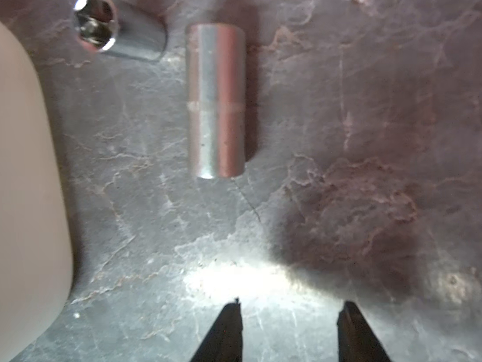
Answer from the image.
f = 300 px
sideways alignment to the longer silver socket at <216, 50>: Left: 2.2 centimetres.
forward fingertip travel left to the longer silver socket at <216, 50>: 3.3 centimetres.
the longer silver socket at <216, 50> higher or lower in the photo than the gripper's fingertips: Higher.
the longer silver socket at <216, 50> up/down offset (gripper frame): Up: 7.4 centimetres.
